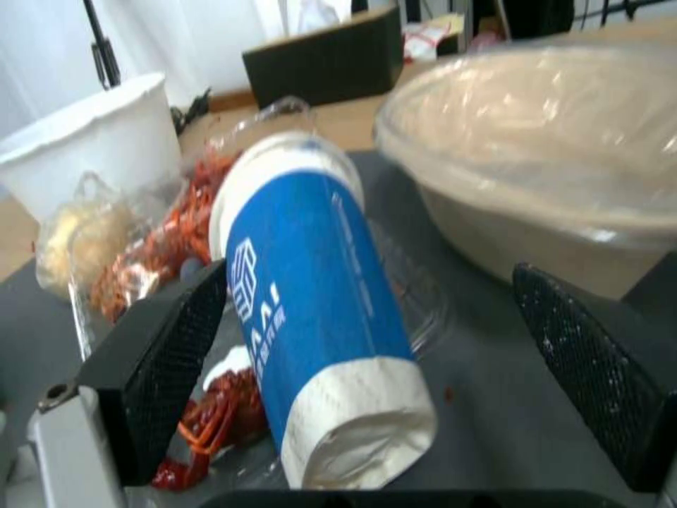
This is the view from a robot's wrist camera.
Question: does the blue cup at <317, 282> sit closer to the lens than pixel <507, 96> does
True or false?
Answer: true

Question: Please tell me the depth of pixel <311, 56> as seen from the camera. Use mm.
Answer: ~489 mm

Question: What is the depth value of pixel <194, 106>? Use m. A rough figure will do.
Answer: ~0.67 m

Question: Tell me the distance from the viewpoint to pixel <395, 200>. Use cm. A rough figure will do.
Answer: ~30 cm

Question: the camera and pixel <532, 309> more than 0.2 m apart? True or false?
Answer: false

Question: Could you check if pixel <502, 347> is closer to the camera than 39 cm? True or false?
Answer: true

